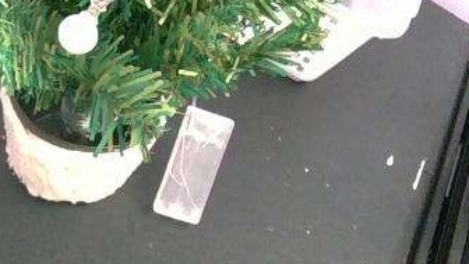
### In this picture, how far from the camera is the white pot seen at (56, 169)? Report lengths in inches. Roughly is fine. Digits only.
13

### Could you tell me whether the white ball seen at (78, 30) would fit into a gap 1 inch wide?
Yes

